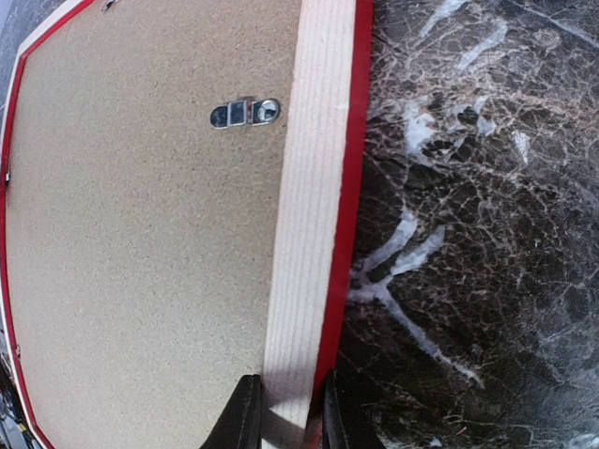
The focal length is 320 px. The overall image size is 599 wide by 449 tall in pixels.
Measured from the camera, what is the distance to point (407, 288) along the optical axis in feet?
0.289

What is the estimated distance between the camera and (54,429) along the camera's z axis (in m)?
0.201

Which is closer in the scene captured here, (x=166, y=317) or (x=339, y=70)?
(x=339, y=70)

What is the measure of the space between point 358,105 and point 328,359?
0.071 meters

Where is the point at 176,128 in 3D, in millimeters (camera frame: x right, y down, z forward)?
(-45, -36, 110)

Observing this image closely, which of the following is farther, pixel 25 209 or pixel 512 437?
pixel 25 209

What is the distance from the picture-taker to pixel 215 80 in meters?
0.102

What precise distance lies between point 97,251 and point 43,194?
3.22 inches

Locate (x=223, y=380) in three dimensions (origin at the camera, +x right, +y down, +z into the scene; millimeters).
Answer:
(-28, 58, 107)

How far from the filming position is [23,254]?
0.615ft

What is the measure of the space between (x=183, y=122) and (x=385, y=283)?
0.089 meters

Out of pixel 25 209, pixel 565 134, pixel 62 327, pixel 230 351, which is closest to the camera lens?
pixel 565 134

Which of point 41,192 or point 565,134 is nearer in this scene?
point 565,134

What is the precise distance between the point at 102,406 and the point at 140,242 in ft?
0.391

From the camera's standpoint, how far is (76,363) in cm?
15.6

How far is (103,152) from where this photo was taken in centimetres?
13.0

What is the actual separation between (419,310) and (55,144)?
212 mm

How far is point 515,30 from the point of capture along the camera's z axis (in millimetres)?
69

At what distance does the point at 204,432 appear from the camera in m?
0.114

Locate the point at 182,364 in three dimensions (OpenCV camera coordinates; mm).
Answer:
(-47, 56, 115)

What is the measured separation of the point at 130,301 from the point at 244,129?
0.090 metres

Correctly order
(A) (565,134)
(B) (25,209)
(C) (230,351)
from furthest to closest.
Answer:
(B) (25,209), (C) (230,351), (A) (565,134)

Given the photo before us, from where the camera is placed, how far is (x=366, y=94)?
0.087 metres
